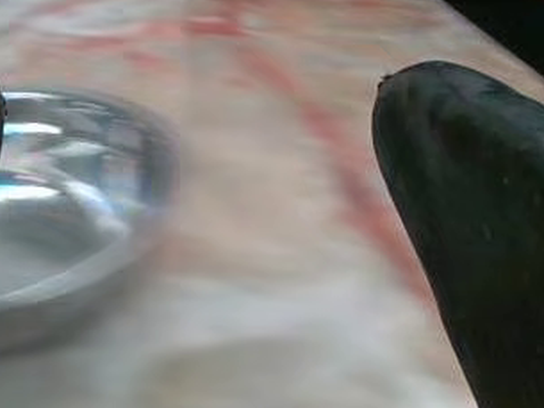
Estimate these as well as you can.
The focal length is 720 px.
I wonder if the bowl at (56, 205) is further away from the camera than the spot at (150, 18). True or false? false
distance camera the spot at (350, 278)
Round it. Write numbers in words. twenty-eight centimetres
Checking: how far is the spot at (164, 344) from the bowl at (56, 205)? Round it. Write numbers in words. nine centimetres
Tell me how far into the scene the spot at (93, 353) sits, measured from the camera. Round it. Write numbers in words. twenty-four centimetres
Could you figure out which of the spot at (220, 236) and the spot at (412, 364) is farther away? the spot at (220, 236)
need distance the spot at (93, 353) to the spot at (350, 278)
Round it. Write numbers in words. ten centimetres
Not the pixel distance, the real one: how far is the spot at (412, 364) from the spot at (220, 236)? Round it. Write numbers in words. nine centimetres
